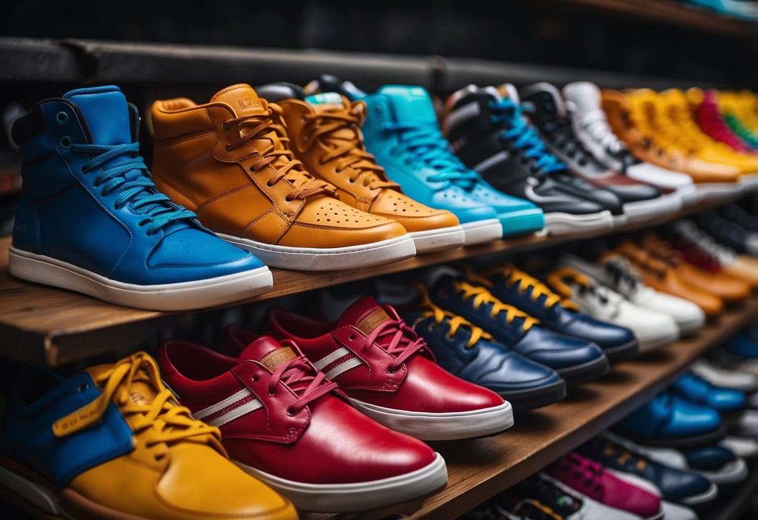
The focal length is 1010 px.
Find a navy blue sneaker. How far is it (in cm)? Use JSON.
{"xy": [520, 330], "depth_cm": 115.4}
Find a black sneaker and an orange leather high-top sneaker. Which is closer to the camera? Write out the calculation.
Black sneaker: pixel (523, 160), depth ≈ 123.2 cm
Orange leather high-top sneaker: pixel (263, 186), depth ≈ 95.2 cm
Compare the depths: 95.2 < 123.2
Answer: orange leather high-top sneaker
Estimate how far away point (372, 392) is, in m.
0.973
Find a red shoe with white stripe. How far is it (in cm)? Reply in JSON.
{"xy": [297, 428], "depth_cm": 88.6}
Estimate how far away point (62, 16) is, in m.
1.232
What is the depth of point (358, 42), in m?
1.521
